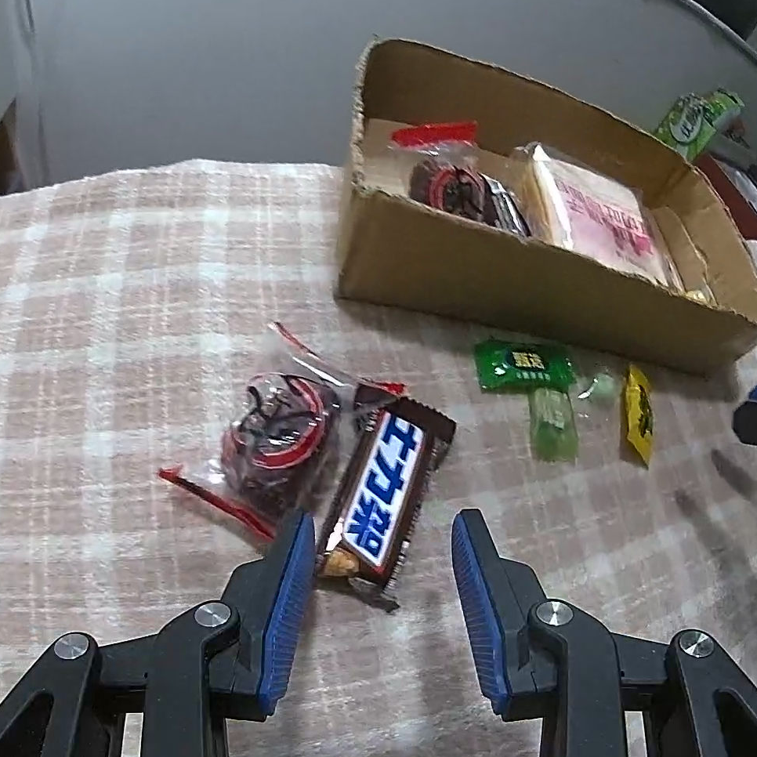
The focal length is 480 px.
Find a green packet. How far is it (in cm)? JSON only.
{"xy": [503, 364], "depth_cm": 20.9}
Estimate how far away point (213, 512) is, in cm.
15.6
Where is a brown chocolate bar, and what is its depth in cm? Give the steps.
Location: (364, 537)
Opposite edges: (340, 483), (419, 510)
Size in pixels = √((419 - 340)² + (510 - 483)²) = 83 px
Physical size ≈ 2.7 cm
Distance from the camera = focal length × physical size / size in pixels = 480 × 2.7 / 83 = 15.6 cm
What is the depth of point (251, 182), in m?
0.230
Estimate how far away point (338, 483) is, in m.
0.173
